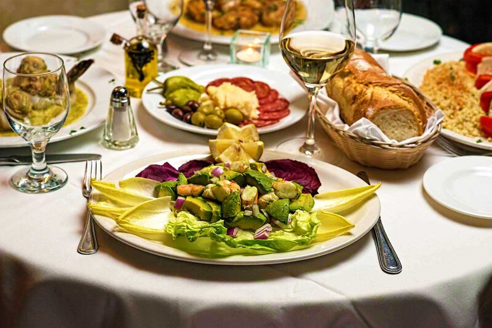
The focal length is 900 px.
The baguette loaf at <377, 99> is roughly 9.0 centimetres across.
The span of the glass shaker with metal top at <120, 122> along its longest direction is 9.1 centimetres.
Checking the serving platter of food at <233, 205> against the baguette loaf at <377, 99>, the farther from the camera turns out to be the baguette loaf.
